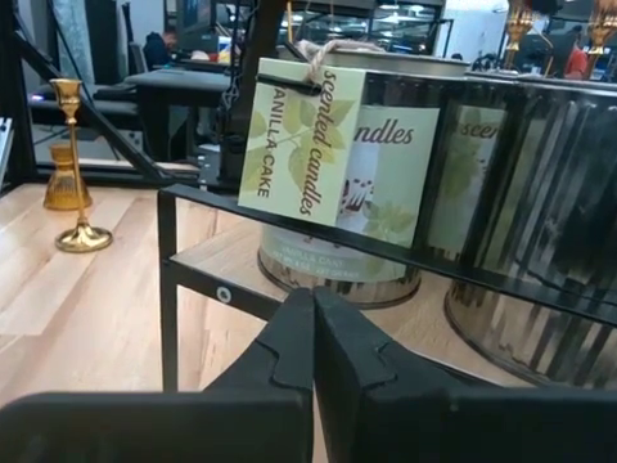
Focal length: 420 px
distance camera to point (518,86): 0.134 m.
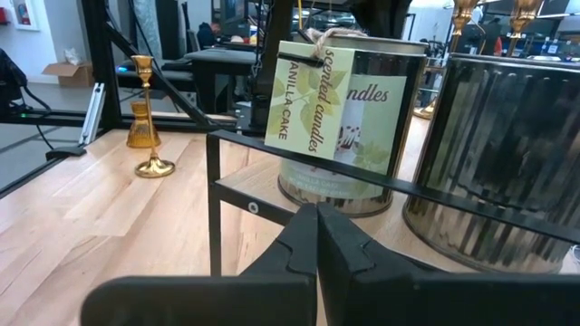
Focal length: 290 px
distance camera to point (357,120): 0.139 m.
